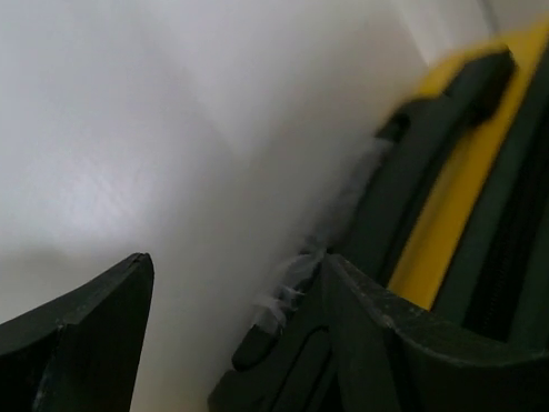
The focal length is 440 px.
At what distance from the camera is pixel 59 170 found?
170 millimetres

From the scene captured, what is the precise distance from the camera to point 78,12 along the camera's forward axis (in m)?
0.175

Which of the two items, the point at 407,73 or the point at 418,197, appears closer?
the point at 418,197

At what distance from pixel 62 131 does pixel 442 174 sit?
0.547ft

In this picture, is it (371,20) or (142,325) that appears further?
(371,20)

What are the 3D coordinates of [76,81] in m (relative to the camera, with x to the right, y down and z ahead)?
(-0.081, -0.051, 0.174)

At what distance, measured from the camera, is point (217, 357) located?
21.7cm

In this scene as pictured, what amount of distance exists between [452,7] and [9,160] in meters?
0.361

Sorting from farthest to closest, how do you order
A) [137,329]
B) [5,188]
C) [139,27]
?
[139,27] → [5,188] → [137,329]

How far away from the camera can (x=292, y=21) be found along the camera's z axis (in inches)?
9.91

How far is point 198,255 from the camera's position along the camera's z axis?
0.210 meters

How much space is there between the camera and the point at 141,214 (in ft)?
0.629

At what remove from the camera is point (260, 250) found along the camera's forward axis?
0.235 metres

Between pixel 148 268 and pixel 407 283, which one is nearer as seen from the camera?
pixel 148 268

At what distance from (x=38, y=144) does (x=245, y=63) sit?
112 millimetres

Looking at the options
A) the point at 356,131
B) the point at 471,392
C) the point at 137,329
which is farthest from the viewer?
the point at 356,131

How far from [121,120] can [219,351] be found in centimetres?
12.2

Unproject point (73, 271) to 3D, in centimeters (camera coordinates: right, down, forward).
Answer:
(-8.2, 2.7, 17.3)

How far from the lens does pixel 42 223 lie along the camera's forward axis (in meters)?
0.166

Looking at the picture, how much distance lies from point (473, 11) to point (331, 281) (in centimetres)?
36.4

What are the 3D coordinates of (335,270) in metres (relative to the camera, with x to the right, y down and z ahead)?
(0.018, 0.019, 0.131)

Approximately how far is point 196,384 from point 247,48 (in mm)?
174

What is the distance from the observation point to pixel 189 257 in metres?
0.207
